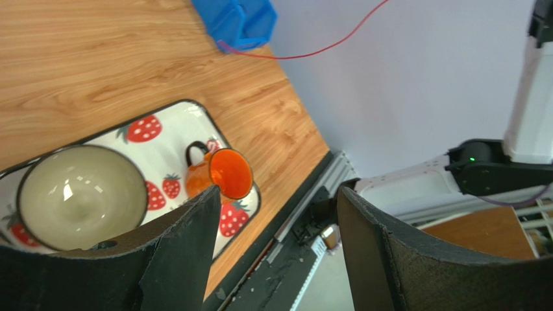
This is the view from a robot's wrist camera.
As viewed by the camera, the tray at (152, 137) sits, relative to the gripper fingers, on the left.
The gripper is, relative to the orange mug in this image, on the right.
